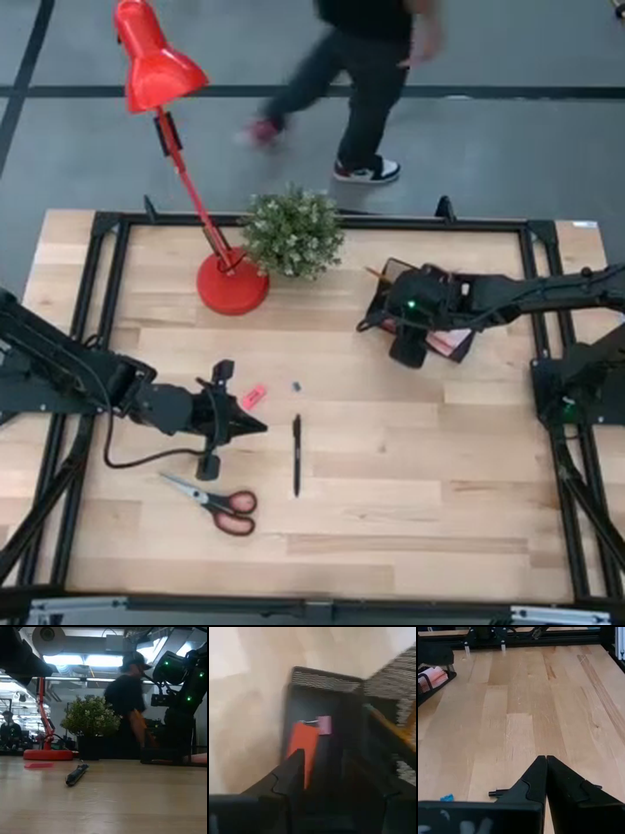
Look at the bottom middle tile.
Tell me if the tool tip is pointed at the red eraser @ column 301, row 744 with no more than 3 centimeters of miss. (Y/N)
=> Y
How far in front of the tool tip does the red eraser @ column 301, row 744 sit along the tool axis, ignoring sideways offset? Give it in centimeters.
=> Estimated 2.4 centimeters.
